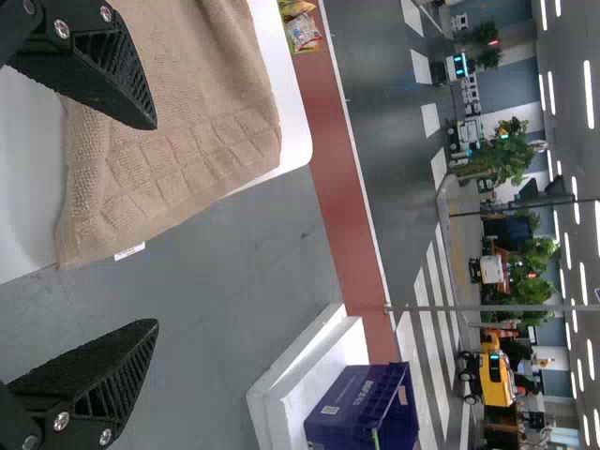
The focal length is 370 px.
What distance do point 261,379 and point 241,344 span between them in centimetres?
20.0

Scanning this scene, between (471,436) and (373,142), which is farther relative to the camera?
(471,436)

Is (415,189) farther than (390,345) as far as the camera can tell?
Yes

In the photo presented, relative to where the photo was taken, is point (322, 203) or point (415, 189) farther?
point (415, 189)

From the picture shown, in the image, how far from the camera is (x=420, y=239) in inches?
191.39

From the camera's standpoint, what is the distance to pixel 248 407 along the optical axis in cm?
153.4

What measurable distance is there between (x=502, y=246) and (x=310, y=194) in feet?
40.136

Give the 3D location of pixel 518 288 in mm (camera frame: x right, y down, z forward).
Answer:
(5761, 1764, 9844)

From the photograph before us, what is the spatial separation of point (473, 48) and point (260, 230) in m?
13.436

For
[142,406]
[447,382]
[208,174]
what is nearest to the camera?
[208,174]

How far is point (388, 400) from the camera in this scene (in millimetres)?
1520

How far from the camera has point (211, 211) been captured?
1.497 meters

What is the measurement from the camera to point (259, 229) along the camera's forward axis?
1.771m

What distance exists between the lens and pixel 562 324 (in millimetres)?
11424

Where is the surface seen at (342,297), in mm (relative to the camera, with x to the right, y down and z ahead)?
(259, 508, 2503)

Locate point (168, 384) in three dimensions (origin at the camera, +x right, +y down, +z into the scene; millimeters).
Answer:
(-449, 537, 1212)

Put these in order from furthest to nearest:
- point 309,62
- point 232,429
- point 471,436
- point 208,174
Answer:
point 471,436, point 309,62, point 232,429, point 208,174

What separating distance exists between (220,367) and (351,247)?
60.16 inches

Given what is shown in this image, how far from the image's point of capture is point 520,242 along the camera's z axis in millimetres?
12123

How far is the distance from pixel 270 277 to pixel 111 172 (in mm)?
1580

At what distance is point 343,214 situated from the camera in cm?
269.8

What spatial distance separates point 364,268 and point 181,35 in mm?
2730

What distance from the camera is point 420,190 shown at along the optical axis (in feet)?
17.243
